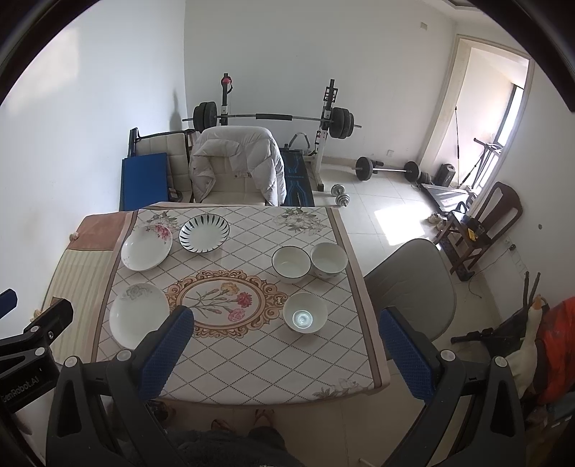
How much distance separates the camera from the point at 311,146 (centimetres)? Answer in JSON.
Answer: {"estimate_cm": 233.0}
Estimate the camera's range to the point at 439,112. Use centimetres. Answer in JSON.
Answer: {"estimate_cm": 193.3}
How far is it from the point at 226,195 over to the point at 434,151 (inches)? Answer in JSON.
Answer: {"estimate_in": 109.5}
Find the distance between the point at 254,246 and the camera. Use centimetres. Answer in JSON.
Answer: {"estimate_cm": 73.8}
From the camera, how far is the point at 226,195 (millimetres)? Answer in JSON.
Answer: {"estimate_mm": 1370}
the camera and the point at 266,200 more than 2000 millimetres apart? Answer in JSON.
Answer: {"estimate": false}
